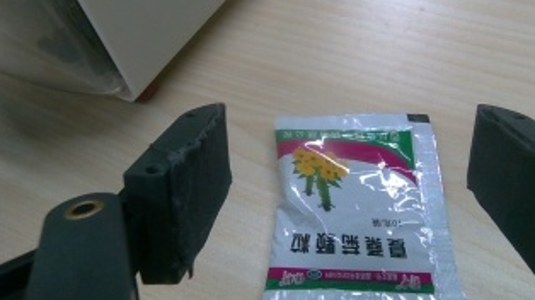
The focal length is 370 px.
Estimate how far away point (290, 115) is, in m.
0.18
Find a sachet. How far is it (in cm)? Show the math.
Position in the image: (360, 207)
Edge pixels: (276, 209), (445, 209)
Apparent size = 445 - 276 = 169 px
Real size ~ 6.6 cm
Depth = focal length * real size / apparent size = 370 * 6.6 / 169 = 14.4 cm
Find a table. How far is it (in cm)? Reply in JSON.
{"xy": [506, 5], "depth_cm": 23.2}
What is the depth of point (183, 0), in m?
0.17
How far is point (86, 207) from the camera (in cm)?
6.4
